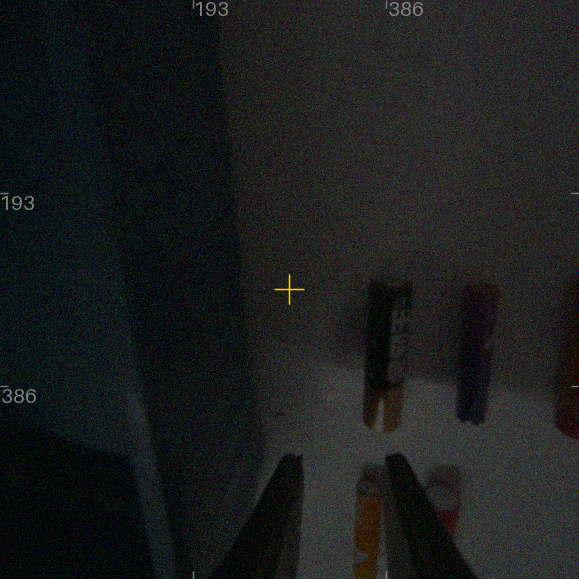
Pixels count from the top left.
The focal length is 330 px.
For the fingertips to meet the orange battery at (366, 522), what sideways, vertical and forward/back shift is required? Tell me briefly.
0.5in right, 1.7in down and 0.5in forward from the fingertips.

